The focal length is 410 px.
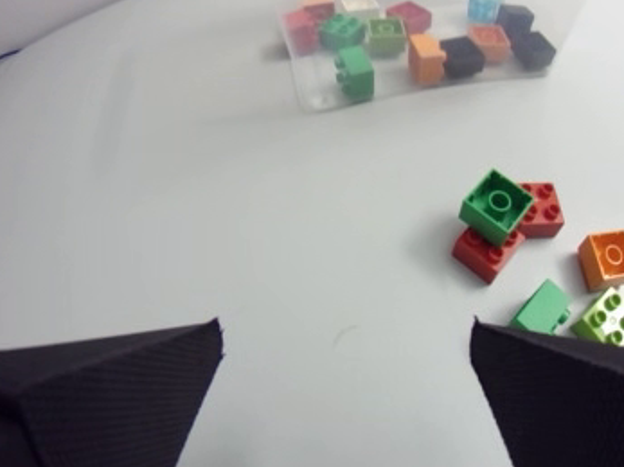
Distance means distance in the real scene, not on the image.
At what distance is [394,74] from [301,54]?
77 mm

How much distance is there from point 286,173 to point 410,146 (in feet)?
0.304

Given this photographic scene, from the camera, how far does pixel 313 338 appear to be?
0.757 ft

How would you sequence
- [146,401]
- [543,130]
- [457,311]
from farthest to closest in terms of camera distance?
1. [543,130]
2. [457,311]
3. [146,401]

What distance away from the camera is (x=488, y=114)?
0.960ft

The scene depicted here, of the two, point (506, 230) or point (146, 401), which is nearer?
point (146, 401)

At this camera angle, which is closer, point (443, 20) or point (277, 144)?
point (443, 20)

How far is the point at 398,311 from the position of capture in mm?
230

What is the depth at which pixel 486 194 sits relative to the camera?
0.729 ft

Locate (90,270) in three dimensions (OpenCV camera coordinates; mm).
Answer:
(-169, 28, 278)

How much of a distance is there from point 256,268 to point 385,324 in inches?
3.49

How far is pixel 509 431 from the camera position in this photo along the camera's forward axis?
78 mm

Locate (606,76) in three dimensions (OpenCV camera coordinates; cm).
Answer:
(28.5, -15.5, 30.0)

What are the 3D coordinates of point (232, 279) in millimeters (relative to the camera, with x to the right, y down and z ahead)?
(-51, 29, 257)

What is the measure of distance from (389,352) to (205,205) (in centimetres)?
16.4

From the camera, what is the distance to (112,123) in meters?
0.358

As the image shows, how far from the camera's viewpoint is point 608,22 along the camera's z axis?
344 millimetres

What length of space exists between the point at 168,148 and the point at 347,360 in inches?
8.92

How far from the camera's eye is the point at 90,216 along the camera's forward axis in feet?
0.995

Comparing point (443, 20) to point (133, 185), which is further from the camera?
point (133, 185)

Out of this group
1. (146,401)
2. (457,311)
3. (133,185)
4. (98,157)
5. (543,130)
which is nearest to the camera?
(146,401)

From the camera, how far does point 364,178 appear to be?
279 mm

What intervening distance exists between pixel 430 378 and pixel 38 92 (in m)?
0.549
